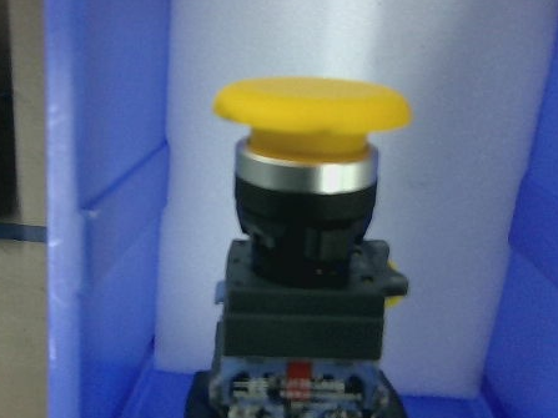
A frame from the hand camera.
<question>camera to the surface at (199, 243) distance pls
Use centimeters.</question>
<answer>~29.5 centimeters</answer>
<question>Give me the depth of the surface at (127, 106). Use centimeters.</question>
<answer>~22.1 centimeters</answer>
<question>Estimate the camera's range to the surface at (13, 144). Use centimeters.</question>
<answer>~32.0 centimeters</answer>
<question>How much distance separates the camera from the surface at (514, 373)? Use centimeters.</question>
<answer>~28.5 centimeters</answer>
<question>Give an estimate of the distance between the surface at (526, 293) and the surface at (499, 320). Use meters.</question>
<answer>~0.028 meters</answer>
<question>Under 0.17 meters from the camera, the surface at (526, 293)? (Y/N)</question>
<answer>N</answer>
